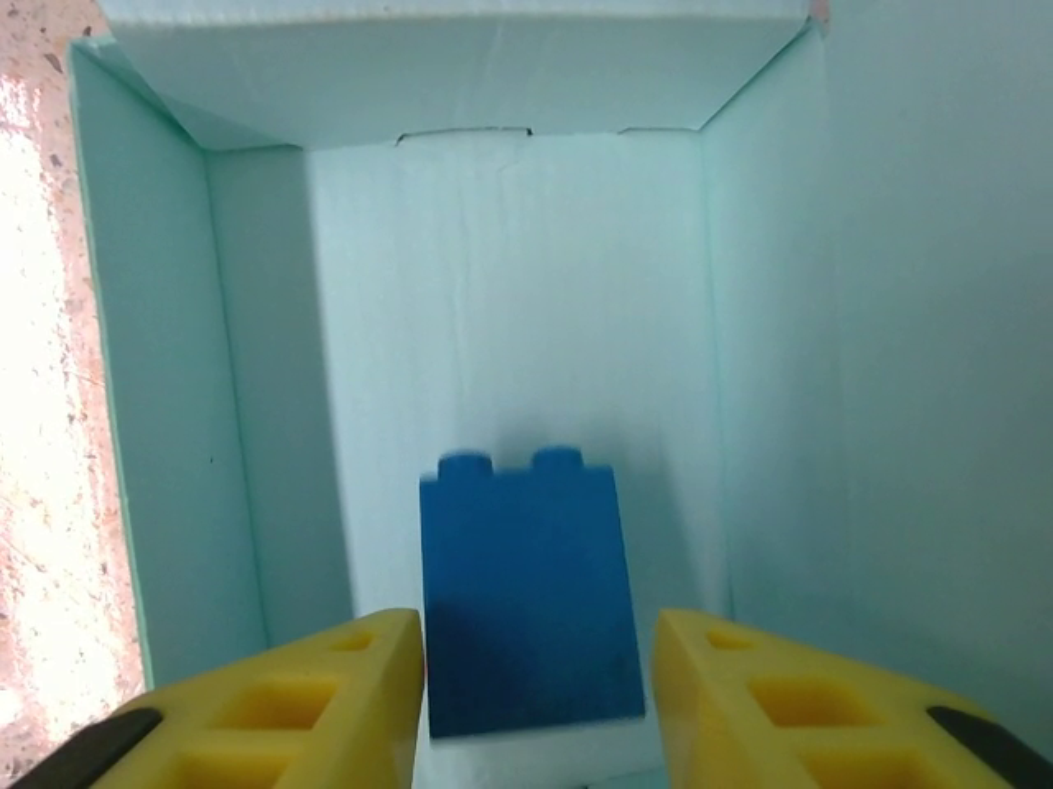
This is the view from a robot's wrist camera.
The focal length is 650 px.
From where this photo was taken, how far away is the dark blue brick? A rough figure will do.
I'd say 99mm.

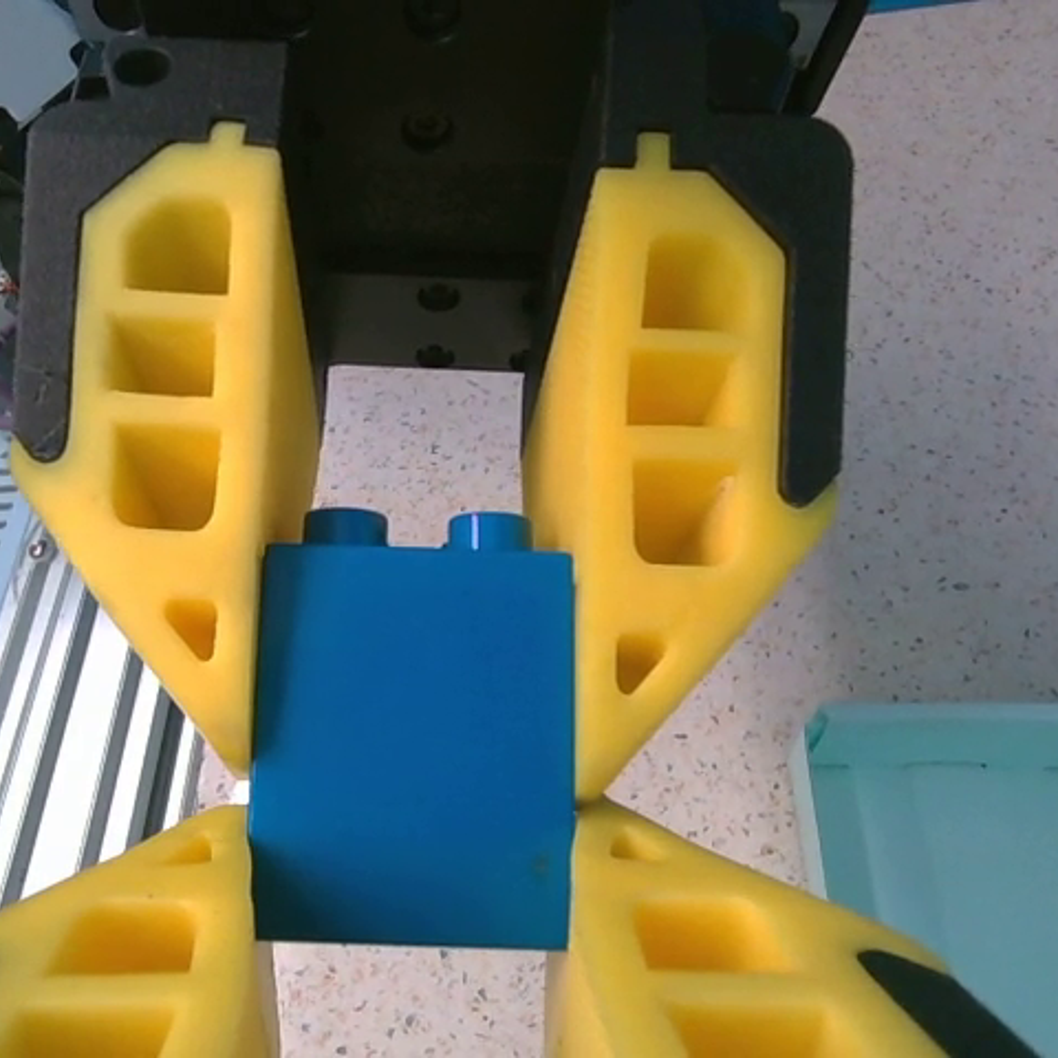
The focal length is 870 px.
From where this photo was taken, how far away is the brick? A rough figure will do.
I'd say 83mm.

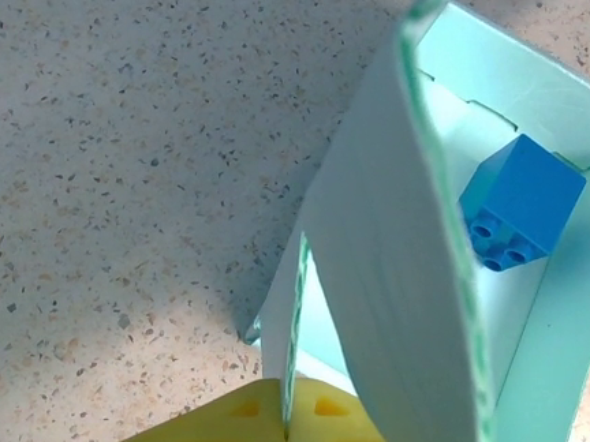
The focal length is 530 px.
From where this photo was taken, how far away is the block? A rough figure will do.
I'd say 199mm.

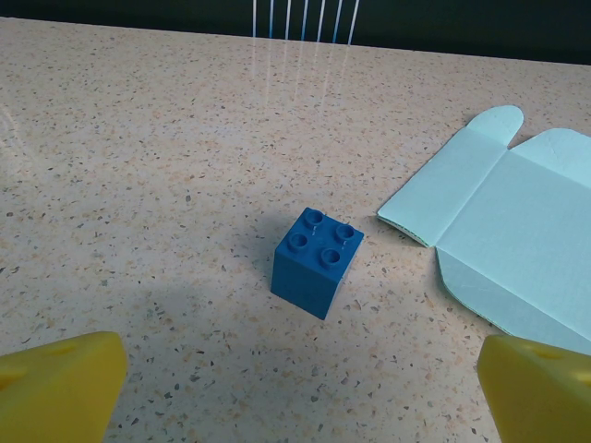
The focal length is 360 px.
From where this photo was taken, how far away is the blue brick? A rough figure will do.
I'd say 159mm.

